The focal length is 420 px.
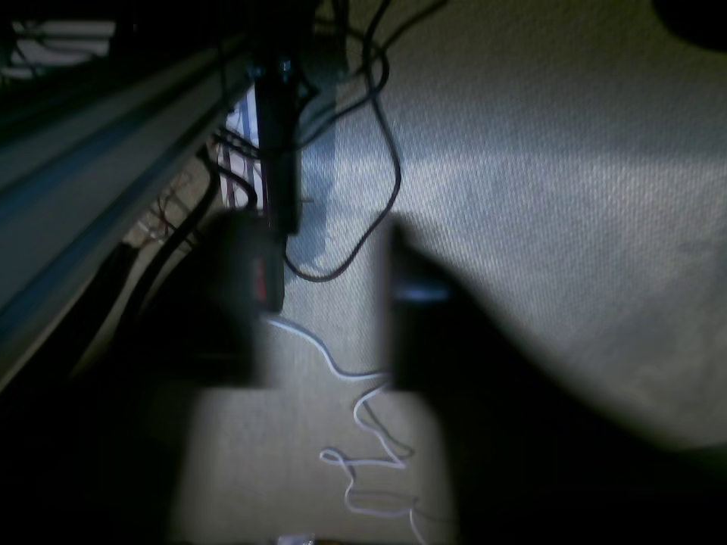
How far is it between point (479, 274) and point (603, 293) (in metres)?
0.256

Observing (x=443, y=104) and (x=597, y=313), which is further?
(x=597, y=313)

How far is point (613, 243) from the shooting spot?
0.817 m

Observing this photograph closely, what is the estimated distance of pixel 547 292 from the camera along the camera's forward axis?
2.845 ft

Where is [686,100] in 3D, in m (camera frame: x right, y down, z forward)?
(0.488, -0.262, 0.685)

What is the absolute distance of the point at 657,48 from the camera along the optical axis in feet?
2.114

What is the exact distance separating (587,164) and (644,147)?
87 millimetres

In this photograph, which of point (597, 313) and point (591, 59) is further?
point (597, 313)

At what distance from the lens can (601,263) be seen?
83.8 cm

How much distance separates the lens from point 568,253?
2.697 feet

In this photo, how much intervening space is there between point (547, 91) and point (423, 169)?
0.694 ft

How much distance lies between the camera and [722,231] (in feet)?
2.682

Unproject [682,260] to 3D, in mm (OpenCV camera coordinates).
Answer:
(595, -23, 847)

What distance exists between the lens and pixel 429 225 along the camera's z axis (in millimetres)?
763

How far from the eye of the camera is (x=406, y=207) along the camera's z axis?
0.740 m

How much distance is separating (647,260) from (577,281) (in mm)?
126

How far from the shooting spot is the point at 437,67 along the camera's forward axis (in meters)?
0.632

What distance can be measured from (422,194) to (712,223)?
0.525 m

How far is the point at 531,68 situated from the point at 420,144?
188 mm

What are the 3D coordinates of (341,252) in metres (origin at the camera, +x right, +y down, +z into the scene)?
(-0.043, -0.037, 0.780)
